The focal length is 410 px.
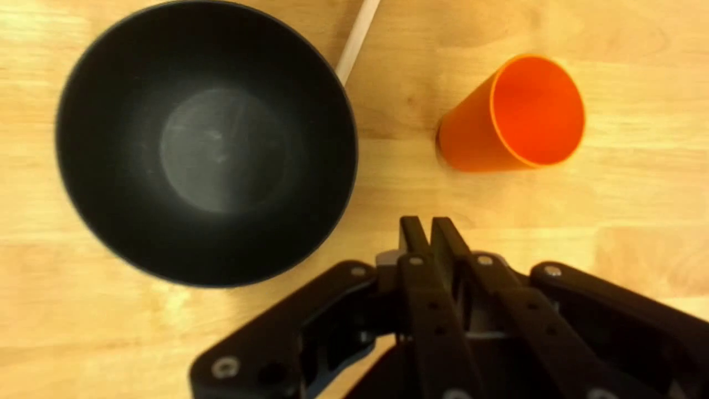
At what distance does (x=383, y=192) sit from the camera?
13.33 inches

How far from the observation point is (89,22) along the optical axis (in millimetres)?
277

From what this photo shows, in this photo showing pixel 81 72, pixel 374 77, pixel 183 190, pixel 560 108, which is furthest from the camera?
pixel 374 77

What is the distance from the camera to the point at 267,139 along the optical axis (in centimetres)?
31.1

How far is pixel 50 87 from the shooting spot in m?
0.28

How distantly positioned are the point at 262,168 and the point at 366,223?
0.10 meters

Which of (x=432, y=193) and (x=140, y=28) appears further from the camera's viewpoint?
(x=432, y=193)

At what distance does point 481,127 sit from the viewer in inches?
10.31

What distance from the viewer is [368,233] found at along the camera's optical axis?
1.114 feet

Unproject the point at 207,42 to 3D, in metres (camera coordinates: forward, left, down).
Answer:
(0.264, 0.096, -0.103)

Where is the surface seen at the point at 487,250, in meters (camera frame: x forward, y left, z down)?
(0.367, -0.119, 0.045)

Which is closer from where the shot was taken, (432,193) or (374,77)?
(374,77)

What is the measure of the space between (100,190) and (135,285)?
0.09 metres

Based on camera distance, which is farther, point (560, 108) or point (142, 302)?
point (142, 302)

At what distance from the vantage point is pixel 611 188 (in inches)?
15.34

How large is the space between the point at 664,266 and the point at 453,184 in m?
0.25

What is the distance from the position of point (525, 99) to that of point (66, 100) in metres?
0.29

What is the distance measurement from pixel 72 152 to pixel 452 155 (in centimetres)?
25.6

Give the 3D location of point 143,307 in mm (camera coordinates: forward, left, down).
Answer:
(306, 160, 80)

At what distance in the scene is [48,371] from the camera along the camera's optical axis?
29.6cm

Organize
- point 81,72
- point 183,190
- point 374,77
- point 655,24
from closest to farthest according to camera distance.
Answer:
point 81,72
point 183,190
point 374,77
point 655,24

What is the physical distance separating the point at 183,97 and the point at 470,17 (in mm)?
237

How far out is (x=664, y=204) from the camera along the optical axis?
1.333 feet
